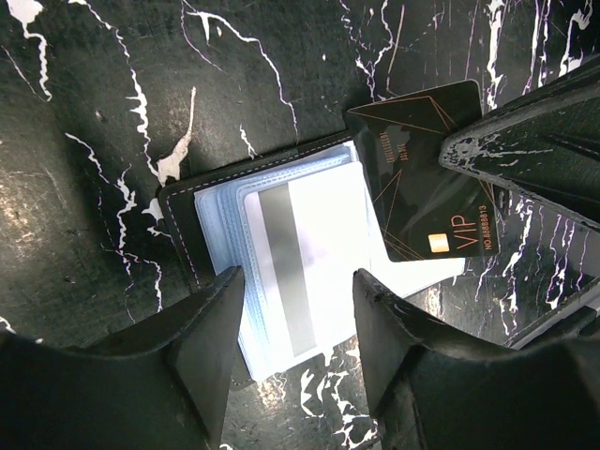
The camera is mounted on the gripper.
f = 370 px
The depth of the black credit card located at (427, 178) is 16.5 cm.
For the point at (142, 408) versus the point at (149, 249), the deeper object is the point at (149, 249).
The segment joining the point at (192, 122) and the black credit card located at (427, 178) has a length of 10.3 cm.
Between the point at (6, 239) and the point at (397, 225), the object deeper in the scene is the point at (397, 225).
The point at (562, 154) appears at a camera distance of 12.6 cm.
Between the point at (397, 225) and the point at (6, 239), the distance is 15.8 cm.
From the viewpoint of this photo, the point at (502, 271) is 26.3 cm away.
